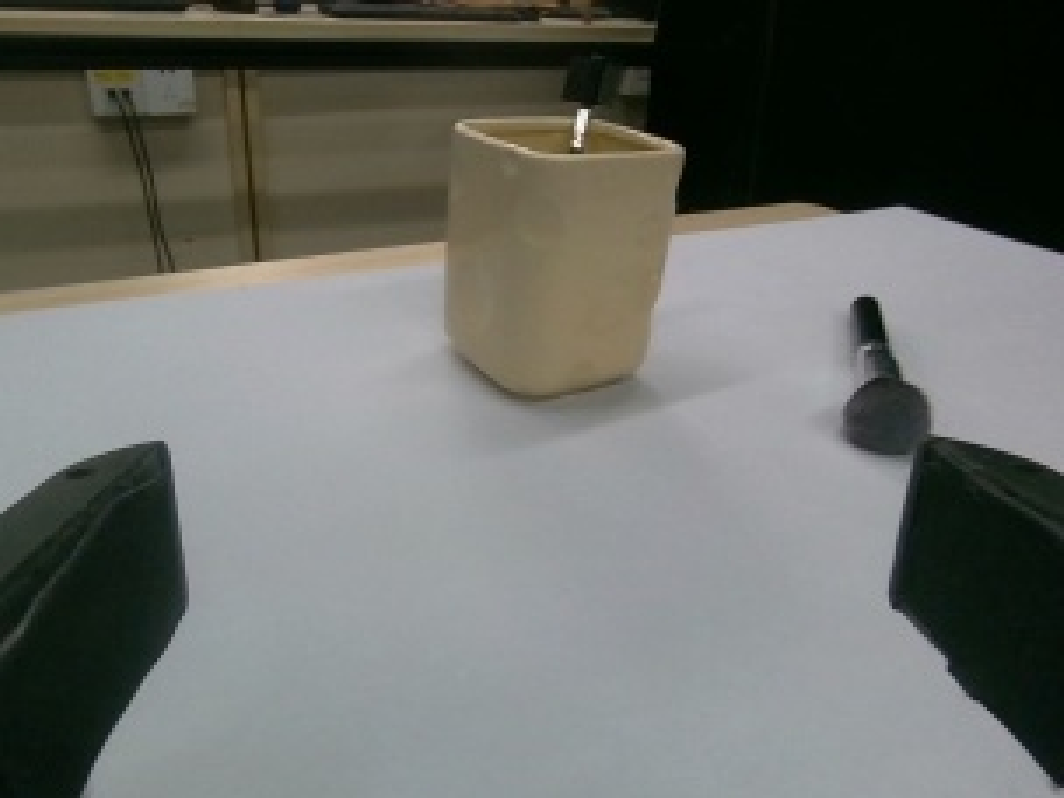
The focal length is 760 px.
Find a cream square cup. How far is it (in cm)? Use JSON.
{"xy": [558, 215], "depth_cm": 29.5}
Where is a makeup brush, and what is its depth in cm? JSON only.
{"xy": [887, 411], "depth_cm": 31.7}
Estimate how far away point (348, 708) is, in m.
0.20
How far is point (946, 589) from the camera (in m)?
0.08
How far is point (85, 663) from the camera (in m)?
0.07
